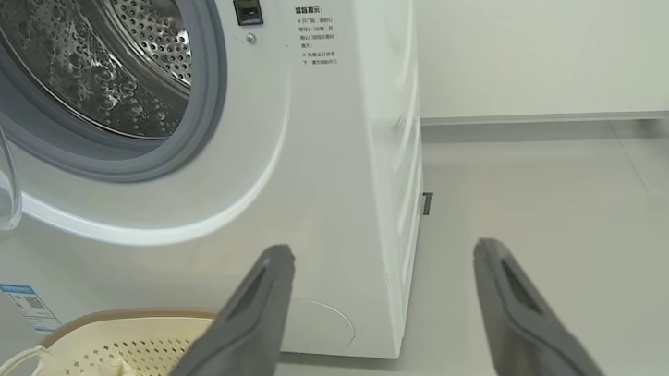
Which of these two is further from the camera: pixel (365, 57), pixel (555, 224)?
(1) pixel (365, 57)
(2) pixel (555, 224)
(2)
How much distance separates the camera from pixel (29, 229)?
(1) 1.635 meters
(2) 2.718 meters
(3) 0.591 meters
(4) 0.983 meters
(3)
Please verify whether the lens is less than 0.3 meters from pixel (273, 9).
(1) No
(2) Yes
(1)
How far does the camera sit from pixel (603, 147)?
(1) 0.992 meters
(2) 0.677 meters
(1)
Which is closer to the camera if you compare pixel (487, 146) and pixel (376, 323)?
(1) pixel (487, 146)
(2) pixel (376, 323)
(2)
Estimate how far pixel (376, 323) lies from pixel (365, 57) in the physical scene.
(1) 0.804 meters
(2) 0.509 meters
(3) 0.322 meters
(3)
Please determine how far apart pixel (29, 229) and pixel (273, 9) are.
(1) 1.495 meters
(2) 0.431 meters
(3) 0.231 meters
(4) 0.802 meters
(2)
